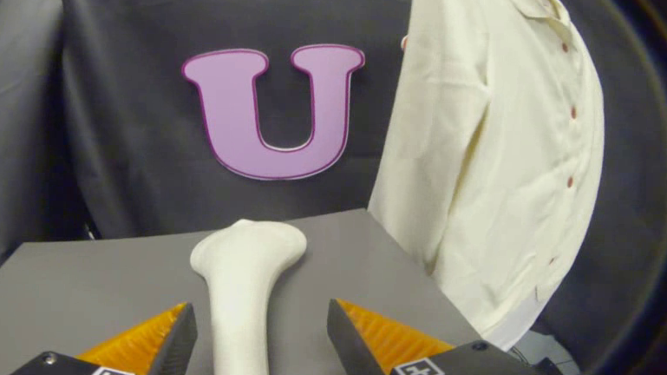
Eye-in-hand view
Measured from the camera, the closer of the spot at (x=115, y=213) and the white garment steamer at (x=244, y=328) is the white garment steamer at (x=244, y=328).
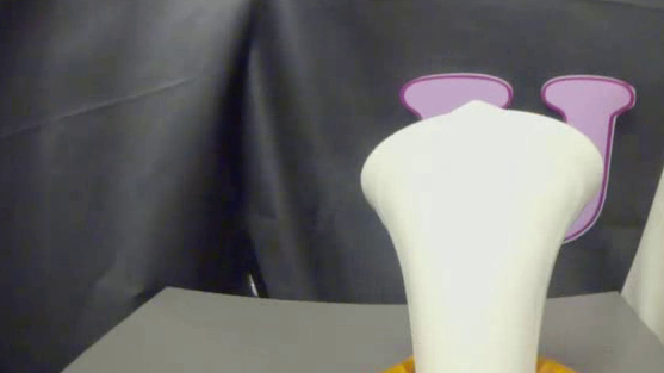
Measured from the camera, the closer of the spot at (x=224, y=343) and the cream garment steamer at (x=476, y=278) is the cream garment steamer at (x=476, y=278).
